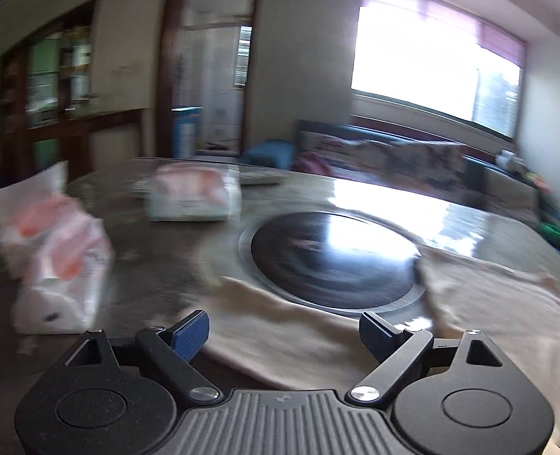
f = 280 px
Query: What's the distance between pixel (462, 126) and pixel (242, 339)? Give it in metres.
Result: about 3.01 m
Query: how far away is pixel (218, 149) from the camera in this shot
Give it in metres.
Result: about 4.08 m
Query: Find the distance between pixel (516, 181) and the camera. Give it in metres.
Result: about 1.57 m
Query: the depth at pixel (443, 47)? Give it in metres.
Result: about 2.01 m
Query: pixel (462, 126) or pixel (304, 123) nearer to camera
Result: pixel (304, 123)
Query: Which of these two is further from the camera: pixel (357, 165), pixel (242, 339)?
Result: pixel (357, 165)
Query: What is the true 3D distance from pixel (357, 165) to pixel (304, 123)? Give it in metres.
Result: about 0.48 m
